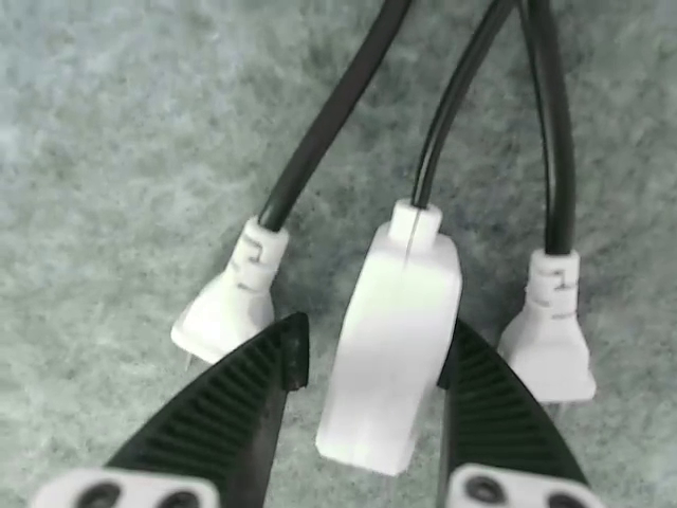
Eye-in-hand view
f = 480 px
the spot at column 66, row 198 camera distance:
11.9 cm
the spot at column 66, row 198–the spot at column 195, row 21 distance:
5.4 cm
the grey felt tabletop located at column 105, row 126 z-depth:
11.2 cm
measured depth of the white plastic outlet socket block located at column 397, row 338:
10.5 cm
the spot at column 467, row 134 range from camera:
10.9 cm
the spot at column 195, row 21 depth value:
10.3 cm
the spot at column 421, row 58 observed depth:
10.3 cm
